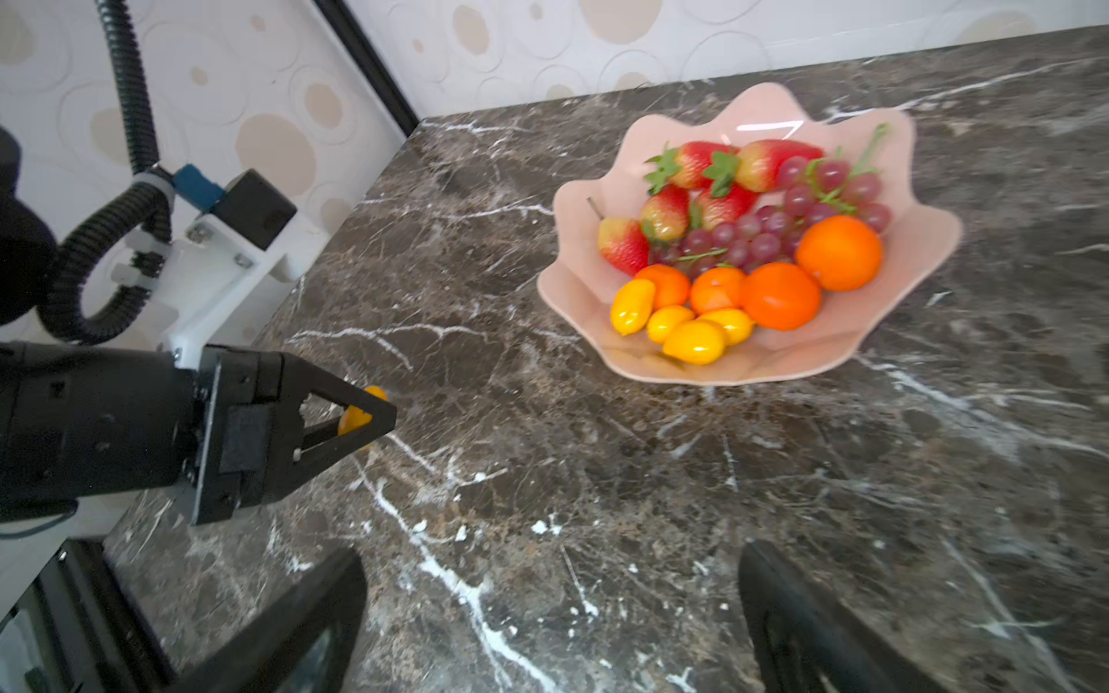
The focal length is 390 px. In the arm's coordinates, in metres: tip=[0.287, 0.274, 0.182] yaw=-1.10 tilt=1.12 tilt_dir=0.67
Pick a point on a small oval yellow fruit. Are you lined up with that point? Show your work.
Small oval yellow fruit: at (667, 316)
Going straight down, the gripper lands at: (661, 603)
Gap right in the picture ~ 0.036 m
Gap up in the picture ~ 0.155 m
Picture right, in the arm's axes = (cos(yaw), sin(yaw)) = (cos(-1.10), sin(-1.10)) = (0.454, -0.891)
Picture up, in the arm's axes = (-sin(yaw), cos(yaw)) = (0.891, 0.454)
Move = gap right * picture right + gap up * picture up = 0.036 * (0.454, -0.891) + 0.155 * (0.891, 0.454) = (0.154, 0.038) m
Target = tip + move = (0.287, 0.274) + (0.154, 0.038) = (0.441, 0.312) m
Length of the move = sqrt(0.154**2 + 0.038**2) = 0.159 m
Lined up (within 0.02 m)? 0.159 >= 0.02, so no
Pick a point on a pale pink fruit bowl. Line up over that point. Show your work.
Pale pink fruit bowl: at (579, 282)
Going straight down, the gripper lands at: (661, 603)
Gap right in the picture ~ -0.024 m
Gap up in the picture ~ 0.203 m
Picture right, in the arm's axes = (cos(yaw), sin(yaw)) = (cos(-1.10), sin(-1.10)) = (0.454, -0.891)
Picture up, in the arm's axes = (-sin(yaw), cos(yaw)) = (0.891, 0.454)
Move = gap right * picture right + gap up * picture up = -0.024 * (0.454, -0.891) + 0.203 * (0.891, 0.454) = (0.170, 0.114) m
Target = tip + move = (0.287, 0.274) + (0.170, 0.114) = (0.457, 0.388) m
Length of the move = sqrt(0.170**2 + 0.114**2) = 0.205 m
Already lined up (within 0.02 m)? 0.205 >= 0.02, so no
